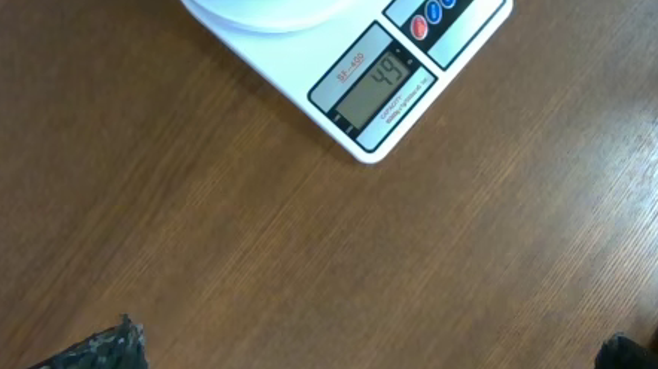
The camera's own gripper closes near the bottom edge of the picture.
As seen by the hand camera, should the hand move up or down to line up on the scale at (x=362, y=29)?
up
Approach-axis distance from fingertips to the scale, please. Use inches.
9.9
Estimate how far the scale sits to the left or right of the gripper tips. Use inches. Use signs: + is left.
0.4
